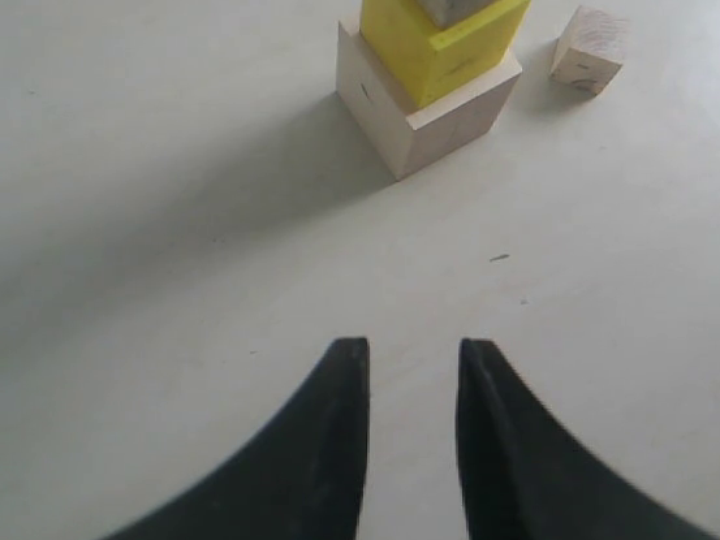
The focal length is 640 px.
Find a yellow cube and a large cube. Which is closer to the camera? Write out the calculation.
Yellow cube: at (432, 61), depth ≈ 31.4 cm
Large cube: at (409, 137), depth ≈ 36.9 cm
Depths: 31.4 < 36.9
Closer to the camera: yellow cube
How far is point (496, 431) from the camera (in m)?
0.088
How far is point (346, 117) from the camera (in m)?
0.441
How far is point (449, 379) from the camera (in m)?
0.390
